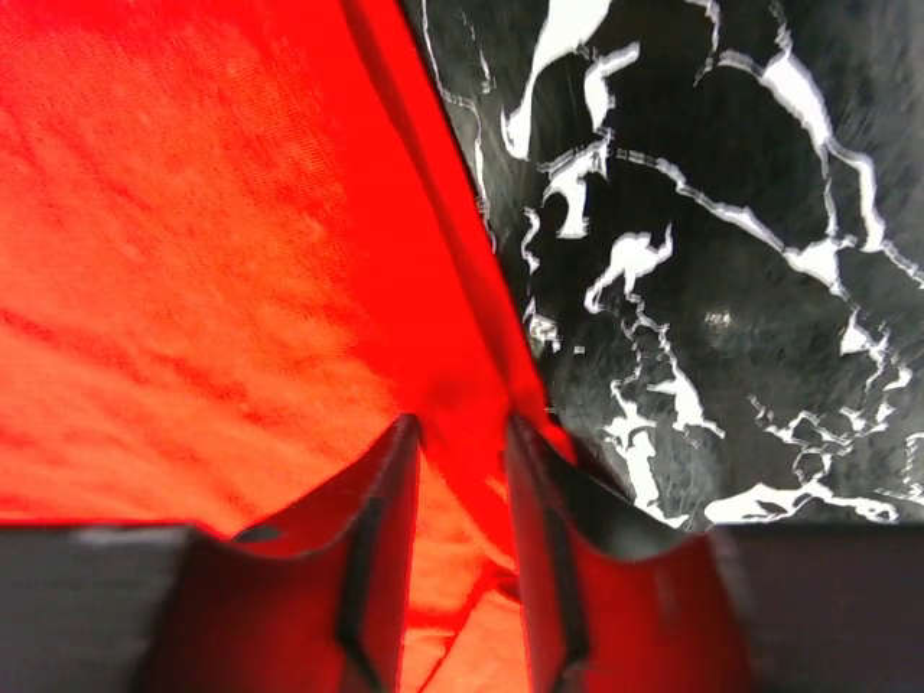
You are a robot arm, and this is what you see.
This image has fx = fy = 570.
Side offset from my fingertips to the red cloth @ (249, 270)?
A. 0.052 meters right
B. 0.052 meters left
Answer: B. 0.052 meters left
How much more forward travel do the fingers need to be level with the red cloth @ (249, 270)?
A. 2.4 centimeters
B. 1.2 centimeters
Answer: A. 2.4 centimeters
